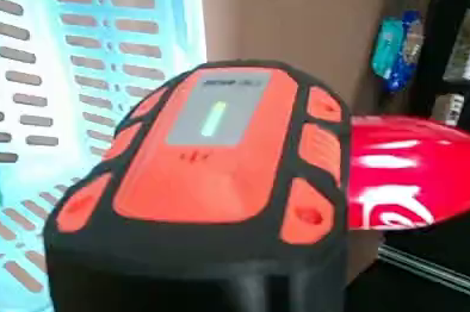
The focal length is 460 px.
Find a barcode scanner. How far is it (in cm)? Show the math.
Position in the image: (209, 207)
Edge pixels: (48, 220), (347, 228)
Span in pixels = sqrt((347 - 48)^2 + (228 - 220)^2) = 299 px
Real span ≈ 5.8 cm
Distance from the camera = focal length * real span / span in pixels = 460 * 5.8 / 299 = 8.9 cm
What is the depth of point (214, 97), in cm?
12.3
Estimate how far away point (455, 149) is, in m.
0.187
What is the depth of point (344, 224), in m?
0.089
